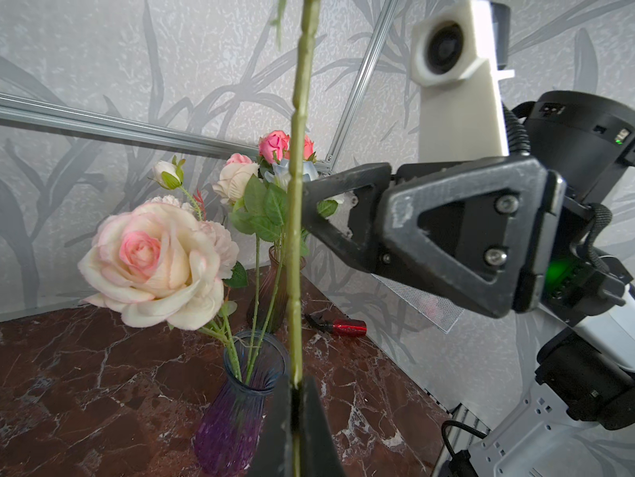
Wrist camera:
### checking depth order, the purple vase @ (232,412) or the spot at (383,149) nearer the camera?
the purple vase @ (232,412)

### Tell me the distance from the viewpoint to the cream rose @ (157,260). Answer in centimetres.
15.2 cm

### how far away is the spot at (567,85) from the camera in this shot
Answer in centimetres.
63.4 cm

### Please compare the spot at (499,177) and the spot at (356,327) and say which is nearer to the camera.
the spot at (499,177)

### the camera and the spot at (227,386) less than 30 cm apart?
no

### Distance from the purple vase @ (232,412) to the cream rose @ (157,260), in centimetres?
32.3 cm

